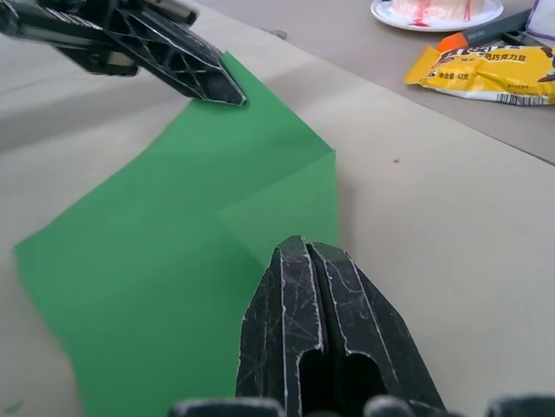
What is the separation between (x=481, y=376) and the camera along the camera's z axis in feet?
0.391

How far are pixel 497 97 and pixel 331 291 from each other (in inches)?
9.14

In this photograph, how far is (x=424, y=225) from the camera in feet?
0.550

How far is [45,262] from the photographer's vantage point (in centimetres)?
16.2

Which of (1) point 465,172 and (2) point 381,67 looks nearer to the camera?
(1) point 465,172

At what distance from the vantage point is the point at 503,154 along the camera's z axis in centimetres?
19.9

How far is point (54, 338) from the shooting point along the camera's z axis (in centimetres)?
14.4

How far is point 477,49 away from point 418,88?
0.157 feet

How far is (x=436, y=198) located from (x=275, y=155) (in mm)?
85

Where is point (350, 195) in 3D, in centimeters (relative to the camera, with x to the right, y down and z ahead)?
(3.8, -0.7, 18.6)

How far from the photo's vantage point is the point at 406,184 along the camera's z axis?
0.619 feet

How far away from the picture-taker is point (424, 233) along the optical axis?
16.5cm

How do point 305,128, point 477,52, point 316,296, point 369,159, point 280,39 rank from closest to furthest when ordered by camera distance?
point 316,296 < point 305,128 < point 369,159 < point 477,52 < point 280,39

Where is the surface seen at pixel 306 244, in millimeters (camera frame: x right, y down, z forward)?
(7, 9, 87)

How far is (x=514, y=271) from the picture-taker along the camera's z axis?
146 millimetres

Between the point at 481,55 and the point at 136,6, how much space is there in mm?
221

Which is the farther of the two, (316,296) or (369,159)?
(369,159)

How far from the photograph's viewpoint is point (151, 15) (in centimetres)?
17.1

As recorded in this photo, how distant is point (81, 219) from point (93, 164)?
0.064 meters

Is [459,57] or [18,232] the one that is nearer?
[18,232]

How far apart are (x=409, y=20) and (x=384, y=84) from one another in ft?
0.338

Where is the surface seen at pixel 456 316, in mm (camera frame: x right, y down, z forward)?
(68, 41, 135)

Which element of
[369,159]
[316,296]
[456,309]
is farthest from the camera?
[369,159]
